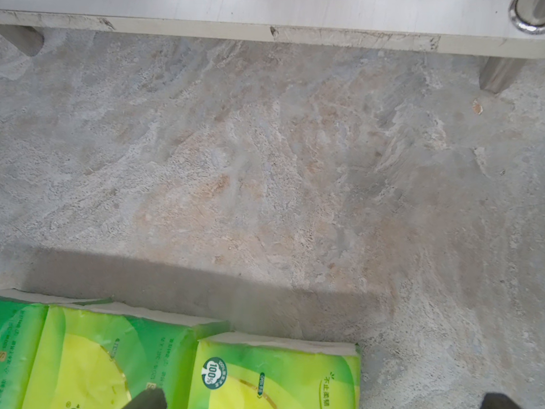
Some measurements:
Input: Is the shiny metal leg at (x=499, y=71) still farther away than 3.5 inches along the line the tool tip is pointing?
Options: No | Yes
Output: Yes
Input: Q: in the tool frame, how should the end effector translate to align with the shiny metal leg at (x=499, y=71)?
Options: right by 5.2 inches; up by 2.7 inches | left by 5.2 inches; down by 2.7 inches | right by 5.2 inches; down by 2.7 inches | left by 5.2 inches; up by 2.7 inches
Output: right by 5.2 inches; up by 2.7 inches
